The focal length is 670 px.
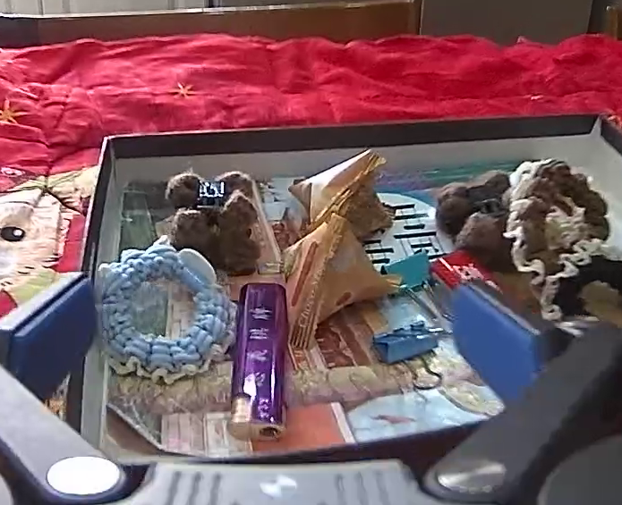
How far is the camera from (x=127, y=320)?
277 mm

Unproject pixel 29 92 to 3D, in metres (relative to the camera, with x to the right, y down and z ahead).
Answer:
(-0.216, -0.117, 0.465)

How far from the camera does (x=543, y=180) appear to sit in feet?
1.049

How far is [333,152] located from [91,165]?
154 millimetres

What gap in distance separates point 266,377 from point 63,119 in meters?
0.275

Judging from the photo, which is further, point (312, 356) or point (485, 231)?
point (485, 231)

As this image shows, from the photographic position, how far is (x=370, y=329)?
0.995 ft

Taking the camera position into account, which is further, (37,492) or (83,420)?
(83,420)

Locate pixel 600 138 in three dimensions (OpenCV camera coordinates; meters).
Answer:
(0.195, -0.070, 0.414)

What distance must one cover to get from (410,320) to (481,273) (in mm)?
45

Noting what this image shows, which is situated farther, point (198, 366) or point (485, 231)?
point (485, 231)

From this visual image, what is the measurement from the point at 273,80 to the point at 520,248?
0.902 feet

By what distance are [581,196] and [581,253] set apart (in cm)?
4.7

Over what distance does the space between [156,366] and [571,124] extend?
1.001 ft

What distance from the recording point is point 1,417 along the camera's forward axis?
2.89 inches

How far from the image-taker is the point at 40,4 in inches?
62.20

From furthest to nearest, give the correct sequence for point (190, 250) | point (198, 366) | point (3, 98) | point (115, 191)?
point (3, 98)
point (115, 191)
point (190, 250)
point (198, 366)

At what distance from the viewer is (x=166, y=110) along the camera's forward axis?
456 mm

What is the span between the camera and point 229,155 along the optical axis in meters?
0.377

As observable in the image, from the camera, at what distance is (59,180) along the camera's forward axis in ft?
1.289

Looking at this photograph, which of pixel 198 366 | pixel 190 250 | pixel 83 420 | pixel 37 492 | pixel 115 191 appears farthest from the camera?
pixel 115 191

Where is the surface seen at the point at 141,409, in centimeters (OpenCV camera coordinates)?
(-6.6, 6.4, 25.4)

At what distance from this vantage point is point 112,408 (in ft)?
0.825
